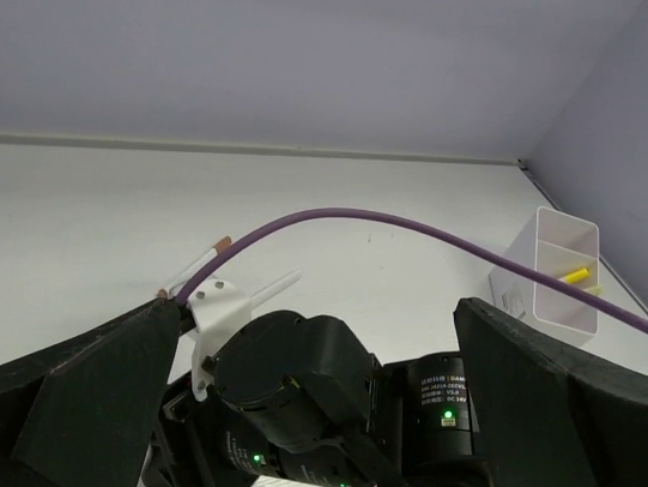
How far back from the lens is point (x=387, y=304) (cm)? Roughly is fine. 61 cm
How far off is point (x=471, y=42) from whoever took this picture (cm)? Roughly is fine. 77 cm
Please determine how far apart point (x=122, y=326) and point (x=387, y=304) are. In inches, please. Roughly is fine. 20 in
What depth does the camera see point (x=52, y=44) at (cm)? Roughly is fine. 58 cm
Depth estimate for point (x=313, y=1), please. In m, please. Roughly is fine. 0.65 m
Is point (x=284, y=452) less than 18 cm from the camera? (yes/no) no
